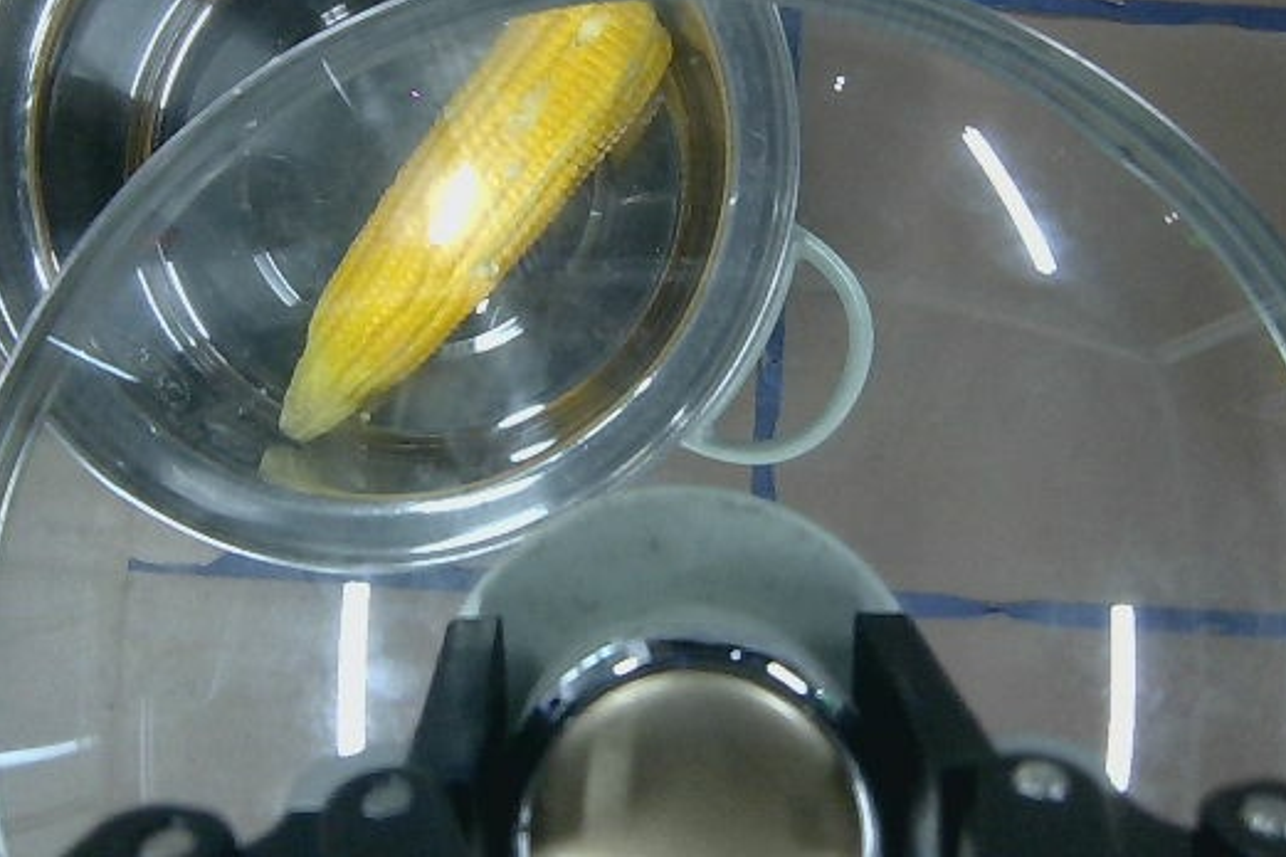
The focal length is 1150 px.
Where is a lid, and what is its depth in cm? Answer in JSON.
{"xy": [1099, 460], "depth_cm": 45.0}
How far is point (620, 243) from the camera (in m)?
0.397
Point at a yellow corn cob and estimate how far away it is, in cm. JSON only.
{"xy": [568, 77], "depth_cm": 36.0}
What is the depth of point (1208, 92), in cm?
45.3
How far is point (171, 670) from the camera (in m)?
0.466
